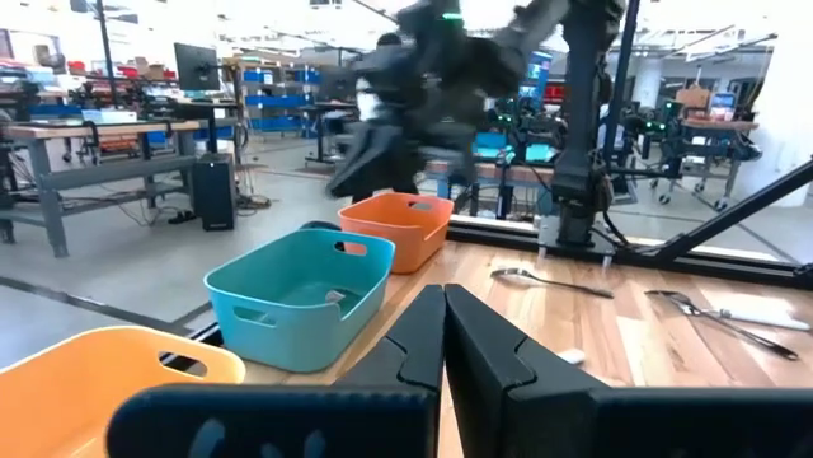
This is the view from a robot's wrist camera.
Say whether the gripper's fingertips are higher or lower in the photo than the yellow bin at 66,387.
higher
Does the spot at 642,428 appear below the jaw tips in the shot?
yes
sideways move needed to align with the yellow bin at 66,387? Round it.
25 centimetres to the left
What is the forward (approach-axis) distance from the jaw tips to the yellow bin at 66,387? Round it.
13 centimetres
